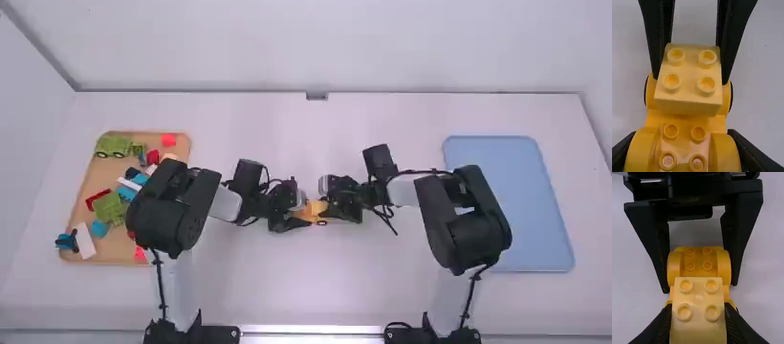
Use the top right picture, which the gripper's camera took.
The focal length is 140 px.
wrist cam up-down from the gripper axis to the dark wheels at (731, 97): 2.2 centimeters up.
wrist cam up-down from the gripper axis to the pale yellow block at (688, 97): 3.7 centimeters up.
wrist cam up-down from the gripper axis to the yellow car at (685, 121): 1.3 centimeters up.
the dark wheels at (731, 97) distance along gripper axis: 1.7 centimeters.
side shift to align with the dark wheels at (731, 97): 3.5 centimeters to the right.
